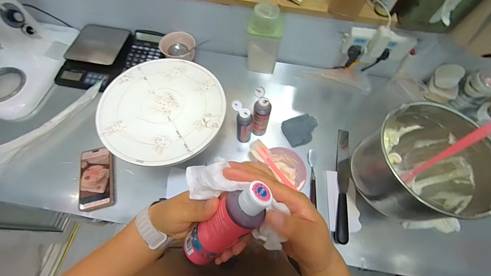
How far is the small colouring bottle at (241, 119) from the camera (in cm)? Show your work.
Edges: (238, 100), (245, 142)
True size ≈ 11.7 cm
Size in pixels = √((245 - 238)² + (142 - 100)²) = 43 px
Focal length ≈ 220 px
Depth = focal length · true size / size in pixels = 220 · 11.7 / 43 = 59.9 cm
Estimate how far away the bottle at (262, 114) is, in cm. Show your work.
Edges: (263, 87), (259, 136)
True size ≈ 13.1 cm
Size in pixels = √((263 - 259)² + (136 - 87)²) = 49 px
Depth = focal length · true size / size in pixels = 220 · 13.1 / 49 = 58.8 cm
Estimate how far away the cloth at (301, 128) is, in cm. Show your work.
Edges: (282, 133), (317, 121)
True size ≈ 10.7 cm
Size in pixels = √((317 - 282)² + (133 - 121)²) = 37 px
Depth = focal length · true size / size in pixels = 220 · 10.7 / 37 = 63.6 cm
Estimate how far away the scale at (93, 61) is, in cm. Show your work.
Edges: (104, 26), (84, 89)
True size ≈ 22.3 cm
Size in pixels = √((104 - 84)² + (89 - 26)²) = 66 px
Depth = focal length · true size / size in pixels = 220 · 22.3 / 66 = 74.3 cm
